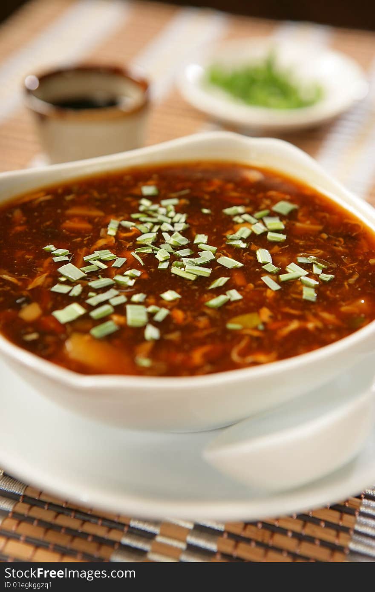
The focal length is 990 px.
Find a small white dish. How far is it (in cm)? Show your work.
Location: (288, 57)
Edges: (178, 81), (367, 83)
Size in the image = √((367 − 178)² + (83 − 81)²) = 189 px
Real size ≈ 10.0 cm
Distance from the camera = focal length × real size ÷ size in the image = 990 × 10.0 ÷ 189 = 52.4 cm
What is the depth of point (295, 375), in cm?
34.6
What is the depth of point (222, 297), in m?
0.368
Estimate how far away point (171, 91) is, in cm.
55.1
